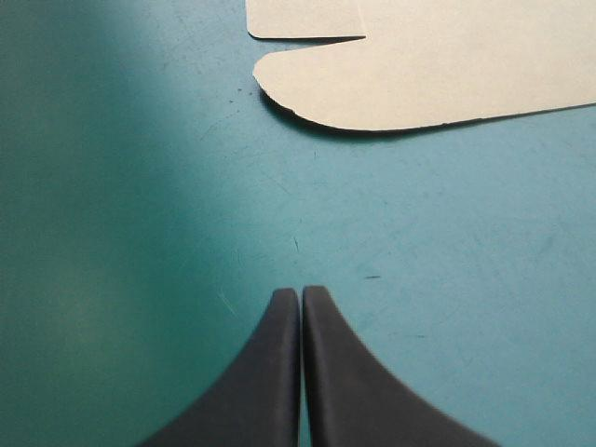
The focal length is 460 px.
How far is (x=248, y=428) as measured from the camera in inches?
2.43

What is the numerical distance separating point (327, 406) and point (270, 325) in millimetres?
29

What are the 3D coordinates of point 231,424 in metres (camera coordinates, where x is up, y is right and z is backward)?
(-0.031, -0.009, -0.063)

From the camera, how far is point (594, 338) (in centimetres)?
22.9

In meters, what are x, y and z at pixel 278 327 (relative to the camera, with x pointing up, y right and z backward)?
(-0.026, -0.003, -0.094)

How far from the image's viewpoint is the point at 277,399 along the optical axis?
2.75 inches

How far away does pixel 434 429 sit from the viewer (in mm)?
60

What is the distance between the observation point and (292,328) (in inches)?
3.73

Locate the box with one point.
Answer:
(446, 65)

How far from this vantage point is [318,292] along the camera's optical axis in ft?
0.368

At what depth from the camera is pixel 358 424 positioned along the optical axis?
2.45 inches

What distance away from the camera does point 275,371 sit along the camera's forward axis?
0.079m
